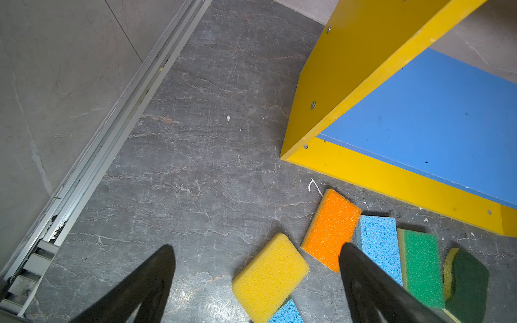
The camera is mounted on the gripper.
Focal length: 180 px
> Can you tell me whether the gripper should move up or down in the image to get away from the thick yellow sponge at (x=277, y=269)?
1: up
2: down
1
> Which direction, right or left, would a robot push the thick yellow sponge at (x=277, y=269) to get it to the bright green sponge at (x=417, y=243)?
1: left
2: right
2
> Is the orange sponge at (x=336, y=218) to the right of the bright green sponge at (x=417, y=243) or to the left of it, in the image?
1: right
2: left
2
> Considering only the image's vertical axis, to reach the thick yellow sponge at (x=277, y=269), which way does the orange sponge at (x=336, y=218) need to move?
1: up
2: down
2
